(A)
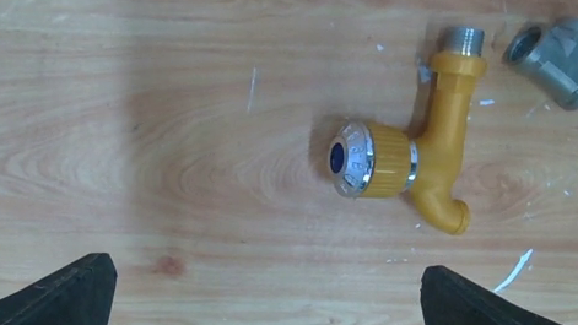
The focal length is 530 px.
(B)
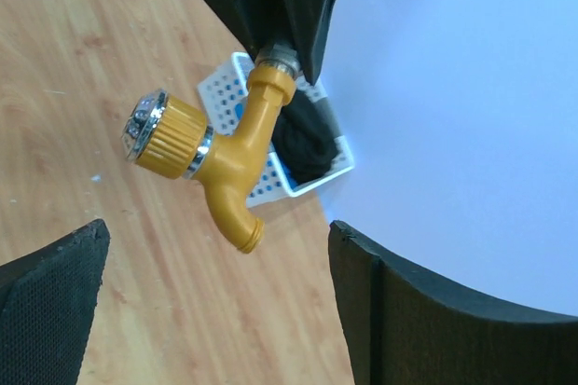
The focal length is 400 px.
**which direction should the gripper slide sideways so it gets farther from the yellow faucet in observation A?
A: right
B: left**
B

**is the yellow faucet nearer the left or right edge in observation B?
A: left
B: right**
A

